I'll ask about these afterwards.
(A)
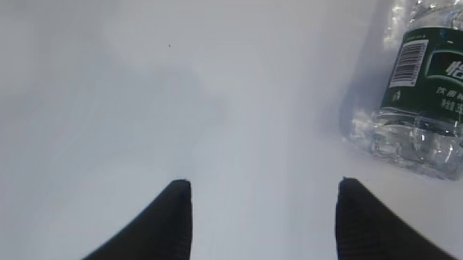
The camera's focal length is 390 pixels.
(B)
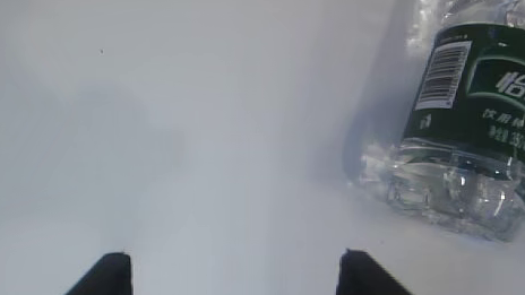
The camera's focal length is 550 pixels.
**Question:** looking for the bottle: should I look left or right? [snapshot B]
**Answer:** right

